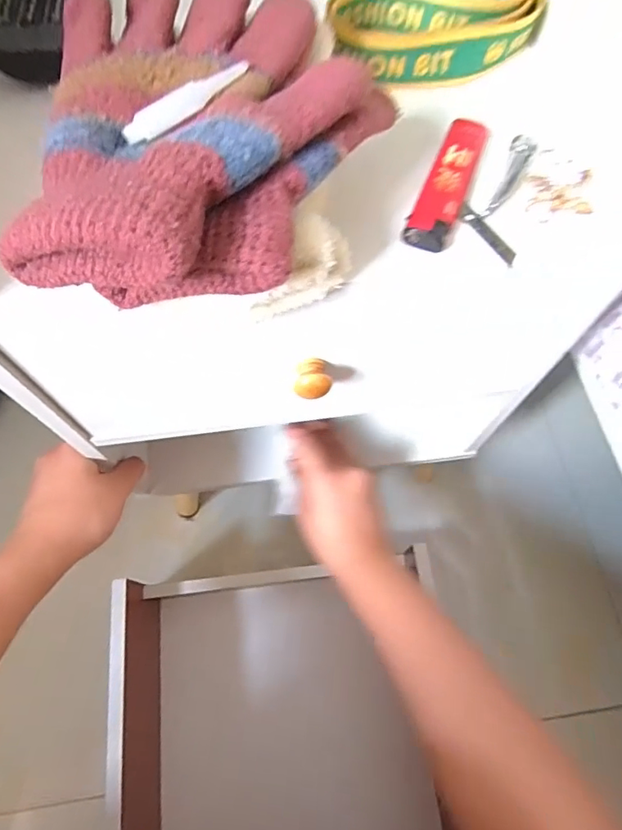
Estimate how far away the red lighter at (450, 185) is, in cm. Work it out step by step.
Endpoints: (476, 121), (420, 249)
Real size ≈ 6.6 cm
Size in pixels = √((476 − 420)² + (249 − 121)²) = 140 px
Focal length ≈ 520 px
Distance = focal length × real size / size in pixels = 520 × 6.6 / 140 = 24.5 cm
